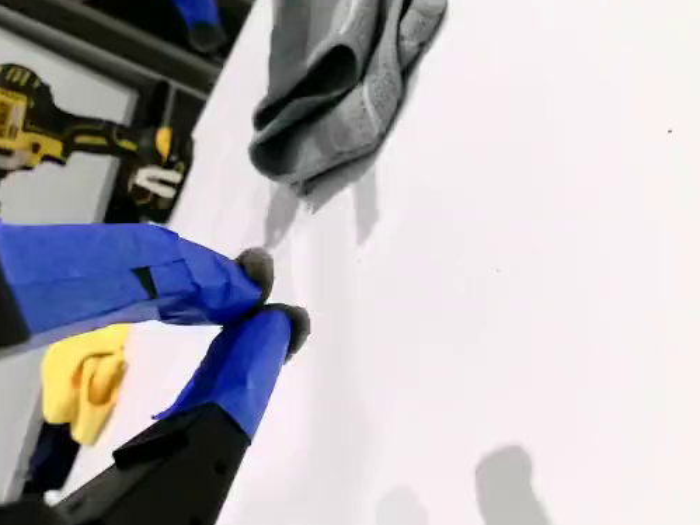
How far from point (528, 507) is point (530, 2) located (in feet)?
0.545

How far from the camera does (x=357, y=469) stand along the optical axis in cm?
22.6

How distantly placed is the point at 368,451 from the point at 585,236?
107 millimetres

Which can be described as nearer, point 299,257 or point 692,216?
point 692,216

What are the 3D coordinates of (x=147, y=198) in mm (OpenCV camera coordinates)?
(-247, -78, 768)

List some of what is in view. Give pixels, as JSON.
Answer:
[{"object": "towel", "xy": [352, 44]}]

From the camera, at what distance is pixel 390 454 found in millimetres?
211

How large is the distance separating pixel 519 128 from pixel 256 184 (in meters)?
0.259

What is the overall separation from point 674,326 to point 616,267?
0.86 inches

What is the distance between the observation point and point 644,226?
154 millimetres

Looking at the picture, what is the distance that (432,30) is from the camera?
284mm

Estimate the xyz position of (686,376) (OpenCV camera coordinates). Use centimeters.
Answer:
(7.0, 2.4, 13.4)

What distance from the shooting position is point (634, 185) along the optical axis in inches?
6.29

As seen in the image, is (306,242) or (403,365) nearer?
(403,365)

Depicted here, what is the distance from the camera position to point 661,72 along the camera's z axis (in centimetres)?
16.4

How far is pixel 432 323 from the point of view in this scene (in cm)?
21.3

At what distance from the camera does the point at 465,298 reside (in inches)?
7.97
